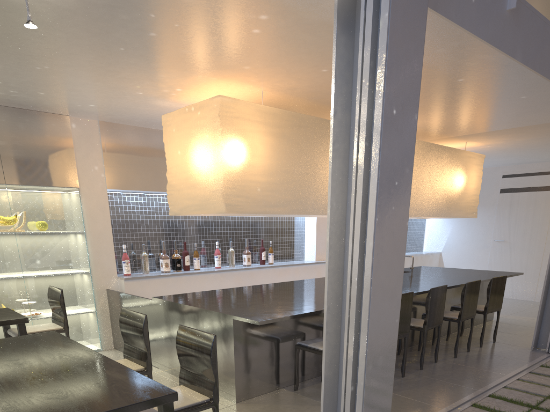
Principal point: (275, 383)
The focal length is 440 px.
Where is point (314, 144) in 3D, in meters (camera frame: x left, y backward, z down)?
(-0.18, -2.03, -1.10)

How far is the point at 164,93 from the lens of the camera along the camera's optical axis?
6.10ft

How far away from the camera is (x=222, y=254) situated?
320 centimetres

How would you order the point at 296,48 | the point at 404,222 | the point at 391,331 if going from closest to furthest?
the point at 404,222, the point at 391,331, the point at 296,48

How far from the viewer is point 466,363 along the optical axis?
237 centimetres

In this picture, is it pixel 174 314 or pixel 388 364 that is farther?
pixel 174 314

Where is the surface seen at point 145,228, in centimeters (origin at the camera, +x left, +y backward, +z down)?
(81, -277, -97)

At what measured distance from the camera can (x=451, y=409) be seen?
178 centimetres

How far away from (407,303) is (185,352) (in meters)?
1.13

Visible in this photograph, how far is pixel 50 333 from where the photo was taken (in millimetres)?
1674

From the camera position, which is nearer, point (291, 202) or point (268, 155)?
point (268, 155)

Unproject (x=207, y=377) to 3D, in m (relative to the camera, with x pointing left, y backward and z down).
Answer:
(0.20, -1.30, -0.02)

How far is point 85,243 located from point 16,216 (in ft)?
1.13

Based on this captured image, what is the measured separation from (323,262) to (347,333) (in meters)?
2.54

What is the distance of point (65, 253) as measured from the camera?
2.37 m

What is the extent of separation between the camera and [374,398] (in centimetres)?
129

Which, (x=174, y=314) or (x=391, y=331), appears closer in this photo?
(x=391, y=331)

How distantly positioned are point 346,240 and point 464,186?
7.50 ft

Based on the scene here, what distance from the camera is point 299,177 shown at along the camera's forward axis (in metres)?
2.02

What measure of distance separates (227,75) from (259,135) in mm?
247

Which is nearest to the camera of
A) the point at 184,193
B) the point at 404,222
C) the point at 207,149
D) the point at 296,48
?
the point at 404,222

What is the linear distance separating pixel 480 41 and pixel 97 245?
200 centimetres

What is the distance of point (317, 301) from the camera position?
204 centimetres
